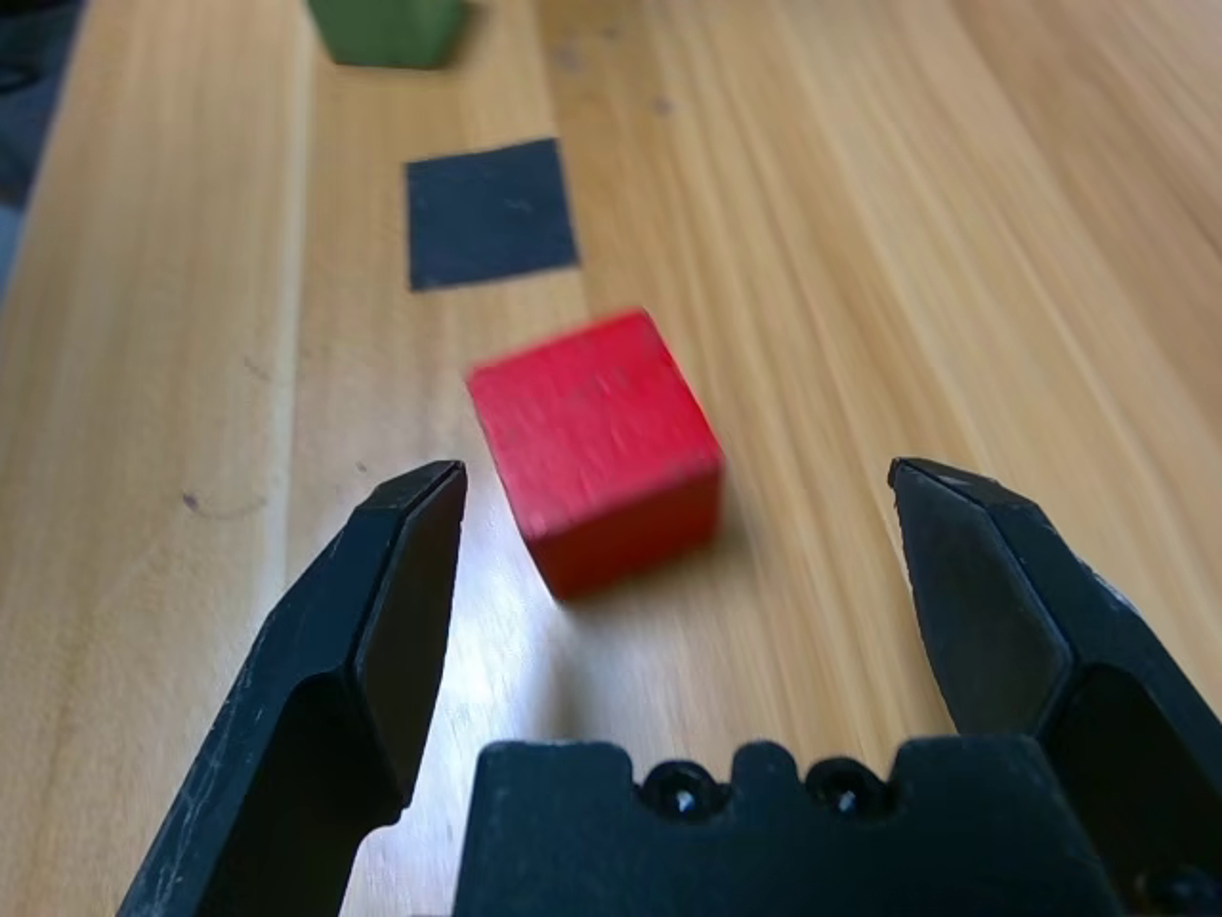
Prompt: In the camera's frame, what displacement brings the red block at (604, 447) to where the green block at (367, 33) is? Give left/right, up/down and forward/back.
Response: left 3.2 in, then up 5.6 in, then forward 4.4 in

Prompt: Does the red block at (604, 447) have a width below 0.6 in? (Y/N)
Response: N

